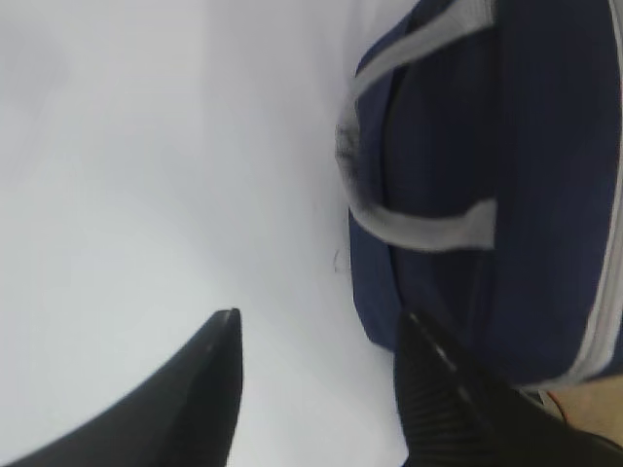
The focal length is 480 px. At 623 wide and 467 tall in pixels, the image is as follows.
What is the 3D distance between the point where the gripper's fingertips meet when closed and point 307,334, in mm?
261

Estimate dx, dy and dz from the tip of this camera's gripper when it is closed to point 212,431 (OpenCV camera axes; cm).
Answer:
(-2.1, 0.8, -3.0)

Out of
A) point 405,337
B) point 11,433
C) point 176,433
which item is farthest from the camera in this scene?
point 11,433

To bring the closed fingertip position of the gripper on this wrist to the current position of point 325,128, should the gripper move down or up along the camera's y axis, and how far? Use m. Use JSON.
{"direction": "up", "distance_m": 0.103}

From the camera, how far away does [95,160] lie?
351mm

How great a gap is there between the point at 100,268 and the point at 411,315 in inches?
11.53

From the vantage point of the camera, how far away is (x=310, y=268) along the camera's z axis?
1.225ft

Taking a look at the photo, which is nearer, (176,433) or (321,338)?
(176,433)

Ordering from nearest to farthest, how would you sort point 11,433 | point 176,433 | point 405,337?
point 176,433, point 405,337, point 11,433

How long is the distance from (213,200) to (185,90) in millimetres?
86

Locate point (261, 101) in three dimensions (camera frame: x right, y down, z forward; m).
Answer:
(-0.040, -0.091, 0.375)

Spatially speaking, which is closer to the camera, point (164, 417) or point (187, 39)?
point (164, 417)

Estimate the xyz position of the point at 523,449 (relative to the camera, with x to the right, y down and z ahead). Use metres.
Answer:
(0.028, 0.031, 0.064)

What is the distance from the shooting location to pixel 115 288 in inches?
13.69

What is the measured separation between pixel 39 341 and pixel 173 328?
0.091m

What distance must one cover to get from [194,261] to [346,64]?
0.194 meters

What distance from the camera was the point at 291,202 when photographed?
376 mm

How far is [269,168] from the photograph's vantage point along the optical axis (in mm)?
375

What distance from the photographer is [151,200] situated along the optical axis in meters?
0.356

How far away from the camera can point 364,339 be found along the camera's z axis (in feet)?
1.238

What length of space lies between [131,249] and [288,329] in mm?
132

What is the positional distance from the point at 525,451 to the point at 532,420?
11mm

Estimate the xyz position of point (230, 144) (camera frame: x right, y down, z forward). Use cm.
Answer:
(-6.3, -5.7, 36.9)

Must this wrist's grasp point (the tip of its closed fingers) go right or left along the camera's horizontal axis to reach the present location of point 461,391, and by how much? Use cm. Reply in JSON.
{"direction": "right", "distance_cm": 2.3}

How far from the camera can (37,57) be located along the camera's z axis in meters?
0.348

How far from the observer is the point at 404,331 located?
0.109 meters

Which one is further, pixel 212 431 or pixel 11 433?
pixel 11 433
